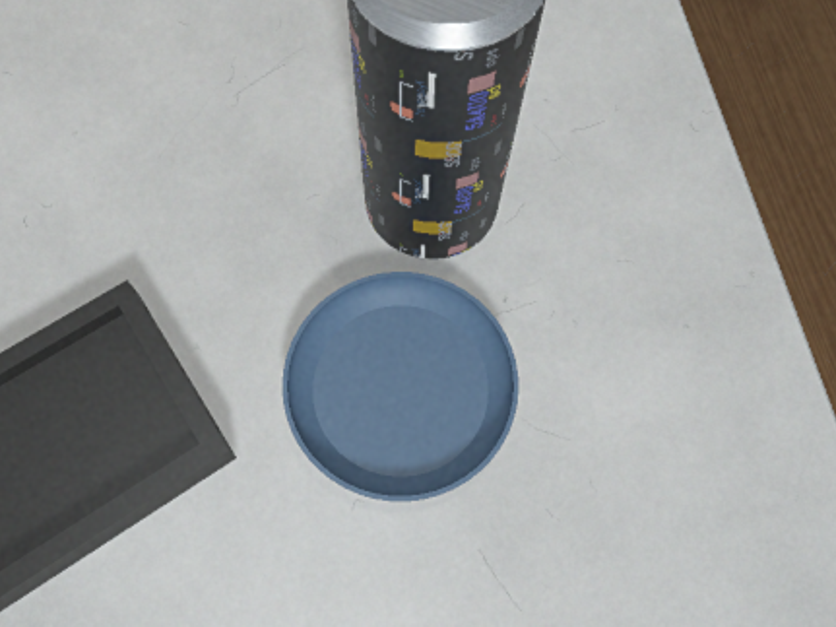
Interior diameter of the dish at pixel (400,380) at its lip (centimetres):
8.0 cm
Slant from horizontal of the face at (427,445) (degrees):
0 deg
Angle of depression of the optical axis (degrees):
69 deg
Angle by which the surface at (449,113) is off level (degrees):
90 deg
